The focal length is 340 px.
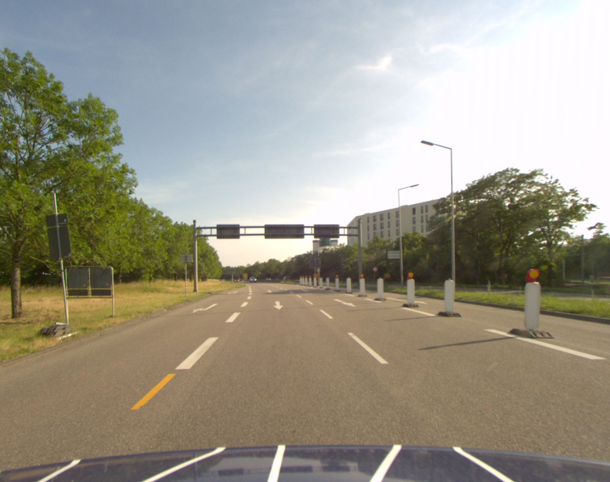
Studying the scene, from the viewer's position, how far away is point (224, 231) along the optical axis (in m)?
35.6

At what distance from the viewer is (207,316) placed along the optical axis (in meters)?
14.0

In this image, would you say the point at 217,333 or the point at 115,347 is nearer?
the point at 115,347

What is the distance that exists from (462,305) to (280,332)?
10.3 meters

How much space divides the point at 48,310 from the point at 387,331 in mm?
15349

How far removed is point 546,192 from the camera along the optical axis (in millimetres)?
34649

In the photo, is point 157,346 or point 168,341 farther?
point 168,341

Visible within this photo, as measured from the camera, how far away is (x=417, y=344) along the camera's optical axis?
770cm

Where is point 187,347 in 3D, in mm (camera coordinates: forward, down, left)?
(7912, 2592, 2874)

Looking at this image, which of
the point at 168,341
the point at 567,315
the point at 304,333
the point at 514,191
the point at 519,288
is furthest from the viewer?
the point at 514,191

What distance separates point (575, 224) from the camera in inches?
1422

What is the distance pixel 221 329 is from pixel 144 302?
43.9 feet

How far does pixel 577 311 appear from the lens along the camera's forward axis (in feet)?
37.1

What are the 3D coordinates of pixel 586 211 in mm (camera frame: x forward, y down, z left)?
(34296, -2565, -26037)

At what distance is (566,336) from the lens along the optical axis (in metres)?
8.36

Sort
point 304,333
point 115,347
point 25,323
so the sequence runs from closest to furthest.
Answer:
point 115,347 < point 304,333 < point 25,323

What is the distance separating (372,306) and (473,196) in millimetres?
26654

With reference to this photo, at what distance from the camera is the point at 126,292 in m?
25.7

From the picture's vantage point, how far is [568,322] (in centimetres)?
1052

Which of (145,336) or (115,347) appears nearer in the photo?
(115,347)

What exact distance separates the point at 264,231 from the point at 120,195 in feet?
67.1

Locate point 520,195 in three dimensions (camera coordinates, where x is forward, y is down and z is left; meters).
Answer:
(39.76, -4.74, -23.21)

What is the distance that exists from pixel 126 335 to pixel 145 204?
31.9 meters
